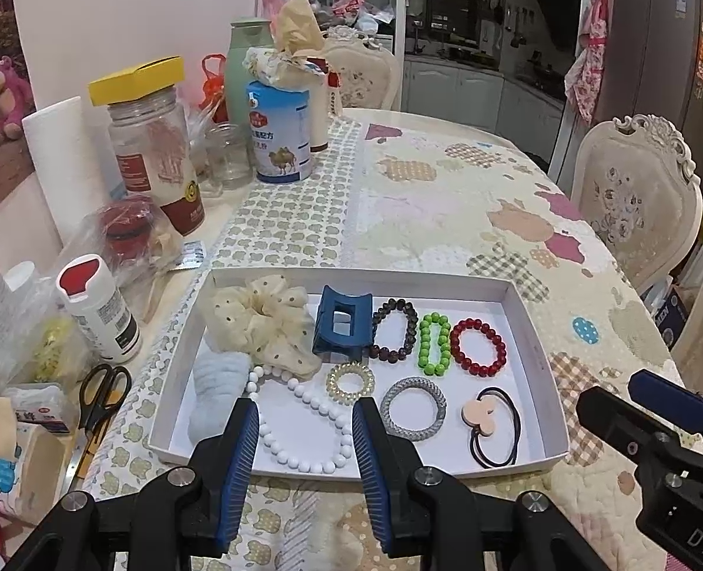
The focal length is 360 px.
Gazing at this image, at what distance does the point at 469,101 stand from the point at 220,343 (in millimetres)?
3435

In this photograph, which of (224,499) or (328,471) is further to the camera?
(328,471)

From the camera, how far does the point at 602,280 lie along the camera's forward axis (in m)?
0.454

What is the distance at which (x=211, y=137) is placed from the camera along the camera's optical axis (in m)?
0.534

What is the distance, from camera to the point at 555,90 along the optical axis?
7.276ft

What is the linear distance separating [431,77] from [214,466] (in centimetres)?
347.5

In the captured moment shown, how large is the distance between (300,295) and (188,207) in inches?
9.54

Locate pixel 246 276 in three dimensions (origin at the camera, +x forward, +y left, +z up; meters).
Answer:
(0.374, 0.111, 0.011)

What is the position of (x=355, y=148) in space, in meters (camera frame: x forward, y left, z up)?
(0.719, -0.013, 0.287)

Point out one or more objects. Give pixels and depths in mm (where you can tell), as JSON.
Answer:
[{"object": "shallow white cardboard tray", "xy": [536, 345], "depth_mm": 322}, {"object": "red bead bracelet", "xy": [478, 348]}, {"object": "white bead necklace", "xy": [307, 421]}]

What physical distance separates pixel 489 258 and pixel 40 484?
564mm

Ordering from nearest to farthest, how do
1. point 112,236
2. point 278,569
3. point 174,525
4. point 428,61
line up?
1. point 174,525
2. point 278,569
3. point 112,236
4. point 428,61

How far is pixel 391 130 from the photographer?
2.709ft

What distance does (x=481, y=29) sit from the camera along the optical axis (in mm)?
2862

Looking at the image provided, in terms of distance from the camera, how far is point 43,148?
0.279 meters

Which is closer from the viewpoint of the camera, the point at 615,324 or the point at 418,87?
the point at 615,324

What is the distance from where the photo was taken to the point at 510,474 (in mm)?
251

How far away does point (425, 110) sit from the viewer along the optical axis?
305.9 centimetres
